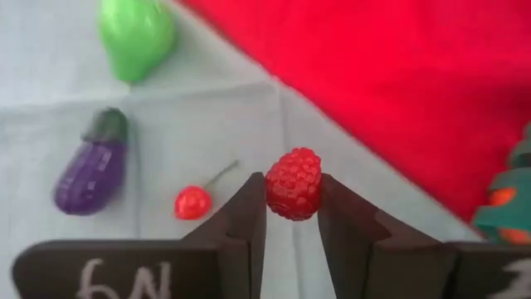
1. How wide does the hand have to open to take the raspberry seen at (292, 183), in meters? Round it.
0.02
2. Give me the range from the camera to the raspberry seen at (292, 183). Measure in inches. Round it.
4
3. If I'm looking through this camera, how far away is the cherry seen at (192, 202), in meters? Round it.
0.17
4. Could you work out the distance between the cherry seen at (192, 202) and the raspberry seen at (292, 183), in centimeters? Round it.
10
